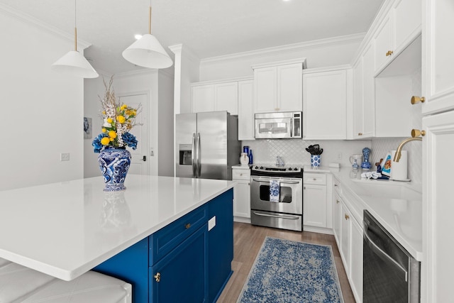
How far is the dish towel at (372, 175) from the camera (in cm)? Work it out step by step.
Opposite edges: (360, 175), (381, 175)
Actual span ≈ 21.6 cm
Span in pixels = 381 − 360 = 21 px
Focal length ≈ 230 px
Depth = focal length × actual span ÷ span in pixels = 230 × 21.6 ÷ 21 = 236.6 cm
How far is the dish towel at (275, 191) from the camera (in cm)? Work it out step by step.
Opposite edges: (274, 180), (274, 202)
Actual span ≈ 32.7 cm
Span in pixels = 202 − 180 = 22 px
Depth = focal length × actual span ÷ span in pixels = 230 × 32.7 ÷ 22 = 341.9 cm
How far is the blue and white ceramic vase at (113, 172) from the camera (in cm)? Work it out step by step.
Opposite edges: (113, 148), (113, 191)
Actual span ≈ 31.5 cm
Span in pixels = 191 − 148 = 43 px
Depth = focal length × actual span ÷ span in pixels = 230 × 31.5 ÷ 43 = 168.5 cm
